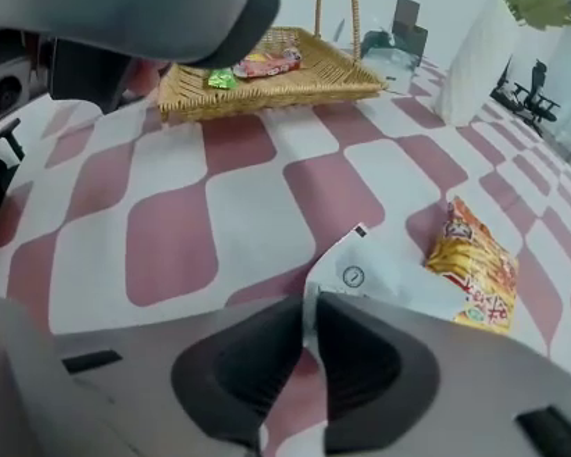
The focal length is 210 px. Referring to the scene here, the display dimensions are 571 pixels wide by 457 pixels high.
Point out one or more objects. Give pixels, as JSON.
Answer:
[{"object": "white packet", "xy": [379, 281]}]

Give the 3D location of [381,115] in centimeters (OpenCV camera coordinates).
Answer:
(12.5, -14.6, 22.9)

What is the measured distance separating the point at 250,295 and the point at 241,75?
0.759 ft

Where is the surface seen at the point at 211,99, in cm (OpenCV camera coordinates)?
(-6.2, -9.9, 14.3)

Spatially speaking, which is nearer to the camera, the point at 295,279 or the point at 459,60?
the point at 295,279

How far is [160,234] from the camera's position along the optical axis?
0.474 ft

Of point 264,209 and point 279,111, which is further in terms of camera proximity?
point 279,111

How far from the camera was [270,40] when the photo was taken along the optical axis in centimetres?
27.0

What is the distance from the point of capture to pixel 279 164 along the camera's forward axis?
7.07 inches

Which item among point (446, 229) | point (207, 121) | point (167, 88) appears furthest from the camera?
point (207, 121)

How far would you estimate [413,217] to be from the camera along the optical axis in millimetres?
155

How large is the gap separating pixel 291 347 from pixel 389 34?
400mm

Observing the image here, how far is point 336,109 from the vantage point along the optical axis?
230mm

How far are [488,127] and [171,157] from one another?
49.2 cm

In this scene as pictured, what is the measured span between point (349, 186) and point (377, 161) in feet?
0.16

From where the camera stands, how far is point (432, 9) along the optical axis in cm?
71.4

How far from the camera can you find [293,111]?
0.729 feet

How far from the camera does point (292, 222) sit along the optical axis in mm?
152
